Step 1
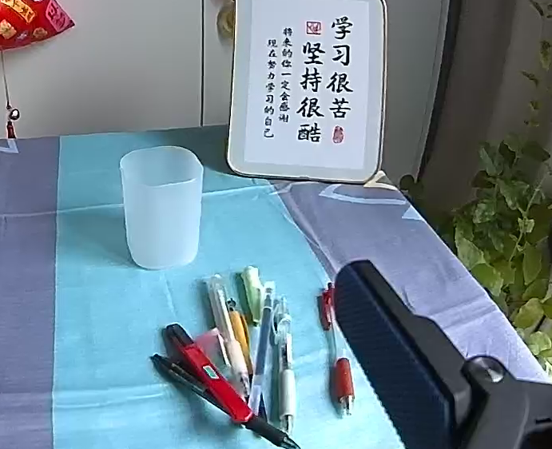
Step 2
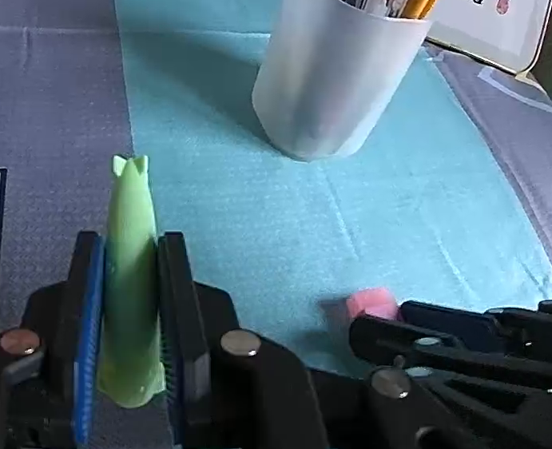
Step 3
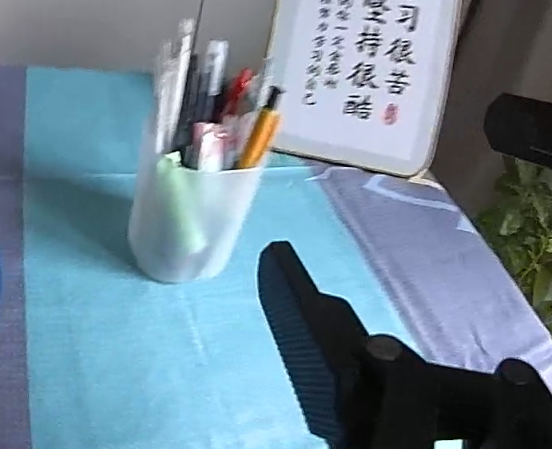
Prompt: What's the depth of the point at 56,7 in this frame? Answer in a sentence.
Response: The point at 56,7 appears at a camera distance of 58.9 centimetres.

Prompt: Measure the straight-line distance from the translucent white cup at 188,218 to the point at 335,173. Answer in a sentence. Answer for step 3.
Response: The direct distance between the translucent white cup at 188,218 and the point at 335,173 works out to 21.8 centimetres.

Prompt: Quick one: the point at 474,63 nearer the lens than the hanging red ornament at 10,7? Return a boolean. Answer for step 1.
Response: False

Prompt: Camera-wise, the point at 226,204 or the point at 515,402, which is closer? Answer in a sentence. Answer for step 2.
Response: Comparing the point at 226,204 and the point at 515,402, the smaller distance from the camera belongs to the point at 515,402.

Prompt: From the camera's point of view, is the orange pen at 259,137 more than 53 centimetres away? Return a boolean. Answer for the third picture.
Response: False

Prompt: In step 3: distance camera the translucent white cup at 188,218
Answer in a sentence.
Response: The distance between the camera and the translucent white cup at 188,218 comes out to 27.4 centimetres.

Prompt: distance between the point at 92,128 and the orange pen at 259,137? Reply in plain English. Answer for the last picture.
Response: Straight-line distance, the point at 92,128 to the orange pen at 259,137: 20.0 centimetres.

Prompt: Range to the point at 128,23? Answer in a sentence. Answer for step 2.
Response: The point at 128,23 lies at roughly 28.5 centimetres from the camera.

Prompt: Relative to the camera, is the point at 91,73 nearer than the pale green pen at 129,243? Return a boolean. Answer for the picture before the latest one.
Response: False

